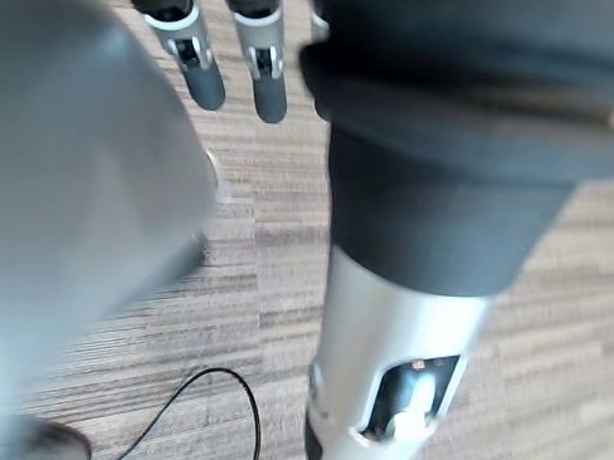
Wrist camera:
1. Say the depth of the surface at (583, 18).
5 centimetres
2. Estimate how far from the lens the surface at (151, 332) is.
55 centimetres
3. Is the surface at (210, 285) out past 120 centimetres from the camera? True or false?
false
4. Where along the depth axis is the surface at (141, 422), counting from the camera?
54 centimetres
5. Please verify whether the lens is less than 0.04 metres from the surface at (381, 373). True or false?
false
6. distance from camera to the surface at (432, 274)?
7 centimetres
